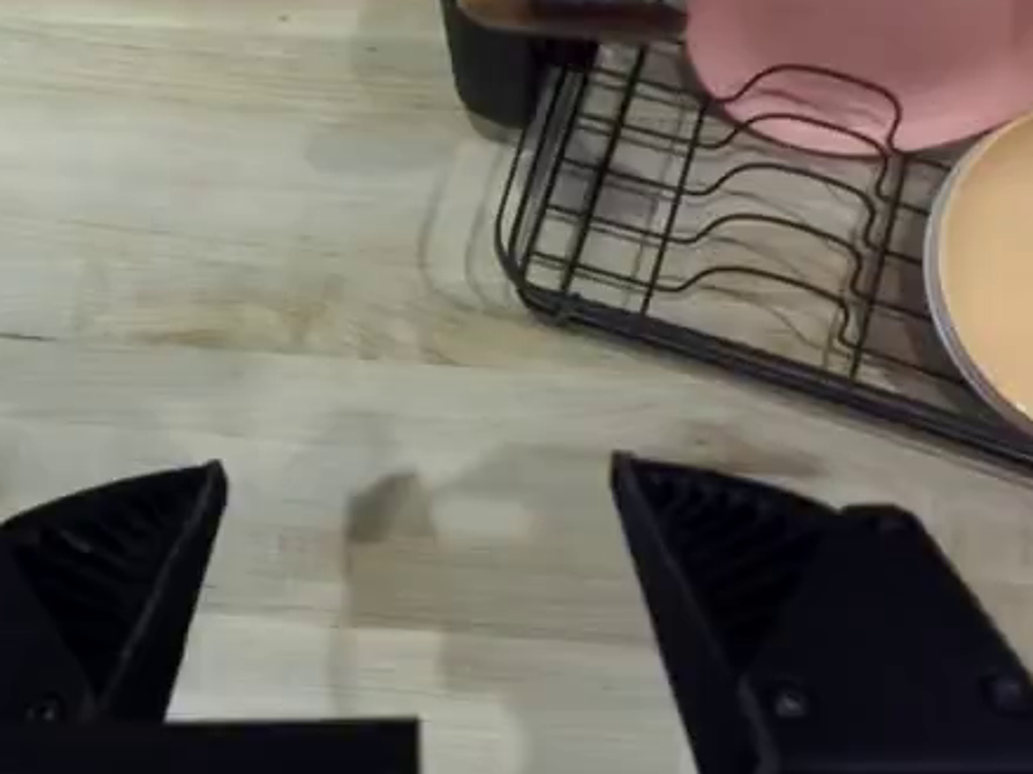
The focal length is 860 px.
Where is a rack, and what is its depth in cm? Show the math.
Location: (702, 243)
Edge pixels: (810, 394), (901, 114)
Apparent span = sqrt((901 - 810)^2 + (394 - 114)^2) = 294 px
Actual span ≈ 14.7 cm
Depth = focal length * actual span / apparent span = 860 * 14.7 / 294 = 43.0 cm
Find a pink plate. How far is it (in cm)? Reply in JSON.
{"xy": [972, 50], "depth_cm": 40.4}
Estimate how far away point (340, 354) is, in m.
0.46
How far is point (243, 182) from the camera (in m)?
0.47
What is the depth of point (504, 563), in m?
0.44
